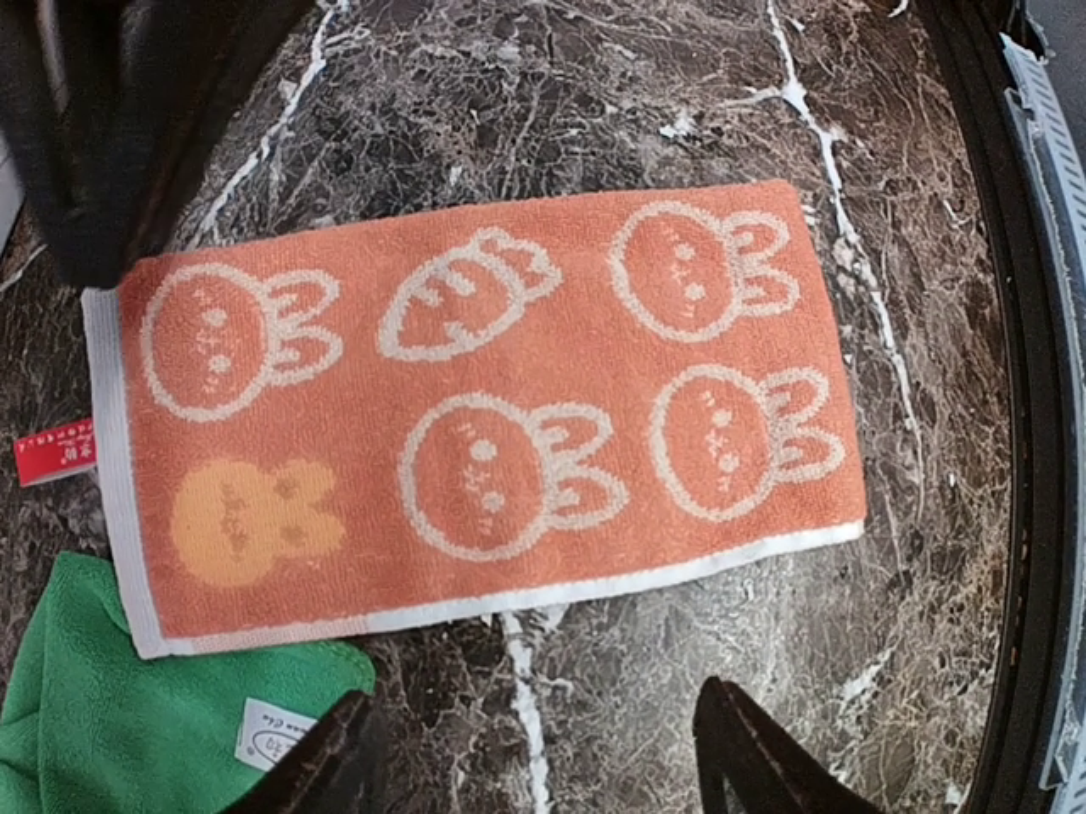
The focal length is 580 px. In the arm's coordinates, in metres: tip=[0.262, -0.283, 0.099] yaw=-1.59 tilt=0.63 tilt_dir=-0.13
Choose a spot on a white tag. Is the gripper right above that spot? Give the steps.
White tag: at (268, 733)
Going straight down, the gripper lands at: (520, 635)
Error right in the image ~ -0.083 m
Error up in the image ~ -0.037 m
Image right, in the arm's axes = (cos(yaw), sin(yaw)) = (cos(-1.59), sin(-1.59)) = (-0.019, -1.000)
Image up, in the arm's axes = (-sin(yaw), cos(yaw)) = (1.000, -0.019)
Move = error right * image right + error up * image up = -0.083 * (-0.019, -1.000) + (-0.037) * (1.000, -0.019) = (-0.035, 0.084) m
Target = tip + move = (0.262, -0.283) + (-0.035, 0.084) = (0.227, -0.199) m
Distance to move = sqrt((-0.035)**2 + 0.084**2) = 0.091 m
Lined up (within 0.02 m)? 0.091 >= 0.02, so no
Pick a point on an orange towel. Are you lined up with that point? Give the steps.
Orange towel: at (435, 416)
Going straight down, the gripper lands at: (520, 635)
Error right in the image ~ -0.024 m
Error up in the image ~ 0.068 m
Image right, in the arm's axes = (cos(yaw), sin(yaw)) = (cos(-1.59), sin(-1.59)) = (-0.019, -1.000)
Image up, in the arm's axes = (-sin(yaw), cos(yaw)) = (1.000, -0.019)
Move = error right * image right + error up * image up = -0.024 * (-0.019, -1.000) + 0.068 * (1.000, -0.019) = (0.068, 0.023) m
Target = tip + move = (0.262, -0.283) + (0.068, 0.023) = (0.330, -0.260) m
Distance to move = sqrt(0.068**2 + 0.023**2) = 0.072 m
Lined up (within 0.02 m)? 0.072 >= 0.02, so no
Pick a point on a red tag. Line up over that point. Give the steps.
Red tag: at (55, 453)
Going straight down, the gripper lands at: (520, 635)
Error right in the image ~ -0.179 m
Error up in the image ~ 0.056 m
Image right, in the arm's axes = (cos(yaw), sin(yaw)) = (cos(-1.59), sin(-1.59)) = (-0.019, -1.000)
Image up, in the arm's axes = (-sin(yaw), cos(yaw)) = (1.000, -0.019)
Move = error right * image right + error up * image up = -0.179 * (-0.019, -1.000) + 0.056 * (1.000, -0.019) = (0.059, 0.178) m
Target = tip + move = (0.262, -0.283) + (0.059, 0.178) = (0.321, -0.105) m
Distance to move = sqrt(0.059**2 + 0.178**2) = 0.188 m
Already lined up (within 0.02 m)? 0.188 >= 0.02, so no
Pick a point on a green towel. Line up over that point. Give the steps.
Green towel: at (107, 730)
Going straight down, the gripper lands at: (520, 635)
Error right in the image ~ -0.142 m
Error up in the image ~ -0.042 m
Image right, in the arm's axes = (cos(yaw), sin(yaw)) = (cos(-1.59), sin(-1.59)) = (-0.019, -1.000)
Image up, in the arm's axes = (-sin(yaw), cos(yaw)) = (1.000, -0.019)
Move = error right * image right + error up * image up = -0.142 * (-0.019, -1.000) + (-0.042) * (1.000, -0.019) = (-0.039, 0.143) m
Target = tip + move = (0.262, -0.283) + (-0.039, 0.143) = (0.223, -0.140) m
Distance to move = sqrt((-0.039)**2 + 0.143**2) = 0.148 m
Already lined up (within 0.02 m)? 0.148 >= 0.02, so no
